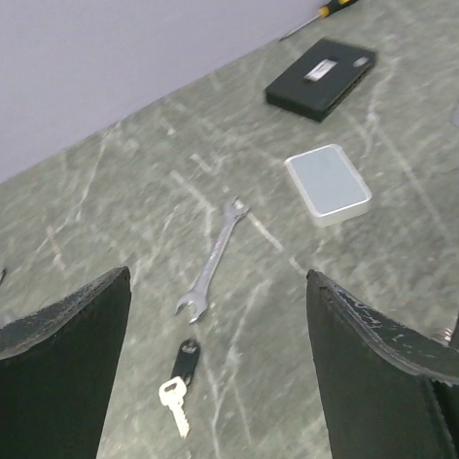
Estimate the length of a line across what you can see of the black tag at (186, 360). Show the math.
Real span ≈ 3.8 cm
Edge pixels: (182, 376), (193, 338)
Apparent span = sqrt((193 - 182)^2 + (376 - 338)^2) = 40 px
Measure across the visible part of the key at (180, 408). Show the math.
Real span ≈ 4.6 cm
Edge pixels: (167, 381), (189, 425)
Apparent span = sqrt((189 - 167)^2 + (425 - 381)^2) = 49 px
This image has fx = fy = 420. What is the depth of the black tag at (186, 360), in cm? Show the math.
Distance = focal length * real span / apparent span = 420 * 3.8 / 40 = 39.9 cm
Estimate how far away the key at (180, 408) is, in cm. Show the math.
Distance = focal length * real span / apparent span = 420 * 4.6 / 49 = 39.4 cm
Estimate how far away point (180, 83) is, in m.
0.71
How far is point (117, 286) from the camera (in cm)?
13.1
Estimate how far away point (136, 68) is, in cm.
64.9
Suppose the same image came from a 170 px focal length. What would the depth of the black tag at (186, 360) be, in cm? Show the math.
Distance = focal length * real span / apparent span = 170 * 3.8 / 40 = 16.1 cm
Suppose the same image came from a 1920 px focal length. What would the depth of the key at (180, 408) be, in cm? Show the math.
Distance = focal length * real span / apparent span = 1920 * 4.6 / 49 = 180.2 cm
